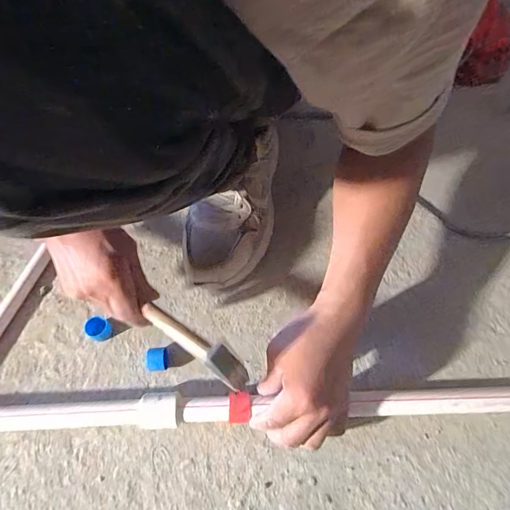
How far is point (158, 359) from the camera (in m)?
0.439
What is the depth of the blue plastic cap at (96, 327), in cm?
47.8
